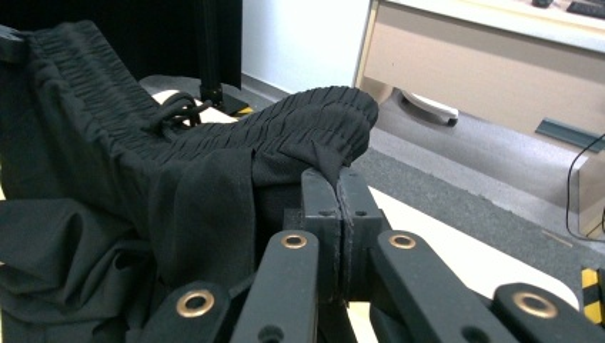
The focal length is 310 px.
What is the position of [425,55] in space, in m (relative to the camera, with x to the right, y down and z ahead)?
(0.523, -0.490, 1.304)

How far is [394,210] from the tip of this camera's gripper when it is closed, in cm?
38.6

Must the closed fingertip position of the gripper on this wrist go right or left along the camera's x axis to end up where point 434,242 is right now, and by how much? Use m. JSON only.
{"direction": "right", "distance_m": 0.177}

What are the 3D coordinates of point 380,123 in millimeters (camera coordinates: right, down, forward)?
(450, -273, 1784)

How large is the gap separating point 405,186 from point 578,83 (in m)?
0.691

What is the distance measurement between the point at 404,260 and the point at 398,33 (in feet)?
4.769

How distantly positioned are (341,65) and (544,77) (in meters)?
0.826

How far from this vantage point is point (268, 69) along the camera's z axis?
73.49 inches

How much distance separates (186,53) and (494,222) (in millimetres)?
1708

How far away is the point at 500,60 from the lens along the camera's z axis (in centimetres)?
115.3

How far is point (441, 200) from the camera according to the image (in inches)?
52.71

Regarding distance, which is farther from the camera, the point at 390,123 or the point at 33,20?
the point at 390,123

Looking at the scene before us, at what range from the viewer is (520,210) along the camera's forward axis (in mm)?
1333

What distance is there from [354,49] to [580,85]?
2.815 ft

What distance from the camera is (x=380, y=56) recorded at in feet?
4.692

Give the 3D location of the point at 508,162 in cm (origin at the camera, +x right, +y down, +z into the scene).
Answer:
(107.0, -4.6, 159.5)

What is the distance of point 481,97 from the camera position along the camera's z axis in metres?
1.256

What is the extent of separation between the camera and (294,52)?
1683 mm

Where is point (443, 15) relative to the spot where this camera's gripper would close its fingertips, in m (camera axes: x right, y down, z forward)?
(0.537, -0.610, 1.079)

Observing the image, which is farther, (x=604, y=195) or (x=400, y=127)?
(x=400, y=127)

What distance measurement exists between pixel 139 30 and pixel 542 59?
1.725 m

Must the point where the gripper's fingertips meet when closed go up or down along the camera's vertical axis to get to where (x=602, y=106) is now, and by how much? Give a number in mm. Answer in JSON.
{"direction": "up", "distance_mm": 226}

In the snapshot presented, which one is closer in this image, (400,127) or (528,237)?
(528,237)

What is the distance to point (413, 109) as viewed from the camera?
6.358 ft

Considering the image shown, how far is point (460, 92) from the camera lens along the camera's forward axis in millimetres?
1294
